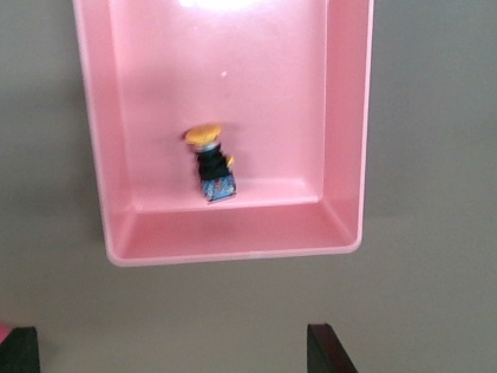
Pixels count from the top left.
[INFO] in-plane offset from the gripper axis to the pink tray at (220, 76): 3.1 centimetres to the right; 11.6 centimetres up
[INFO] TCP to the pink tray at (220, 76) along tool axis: 33.2 centimetres
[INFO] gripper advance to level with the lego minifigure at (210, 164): 32.7 centimetres
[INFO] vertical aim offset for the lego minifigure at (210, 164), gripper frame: 2.3 centimetres up
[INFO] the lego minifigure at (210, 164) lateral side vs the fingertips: right
